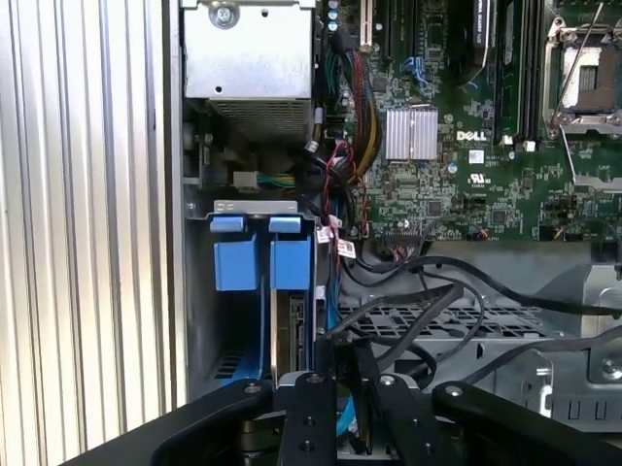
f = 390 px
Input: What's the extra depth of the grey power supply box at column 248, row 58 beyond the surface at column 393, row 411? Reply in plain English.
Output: 9.8 cm more distance.
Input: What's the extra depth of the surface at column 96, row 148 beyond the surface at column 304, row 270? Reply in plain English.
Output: 13.7 cm more distance.
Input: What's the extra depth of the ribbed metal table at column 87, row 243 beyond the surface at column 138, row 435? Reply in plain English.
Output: 26.8 cm more distance.
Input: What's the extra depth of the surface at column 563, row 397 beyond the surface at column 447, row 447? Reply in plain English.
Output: 19.7 cm more distance.
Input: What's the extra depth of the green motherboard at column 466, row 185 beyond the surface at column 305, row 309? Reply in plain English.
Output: 12.7 cm more distance.
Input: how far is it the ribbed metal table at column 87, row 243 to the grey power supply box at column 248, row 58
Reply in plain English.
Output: Roughly 25.3 cm in a straight line.
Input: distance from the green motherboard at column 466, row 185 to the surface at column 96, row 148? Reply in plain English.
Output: I get 33.2 cm.
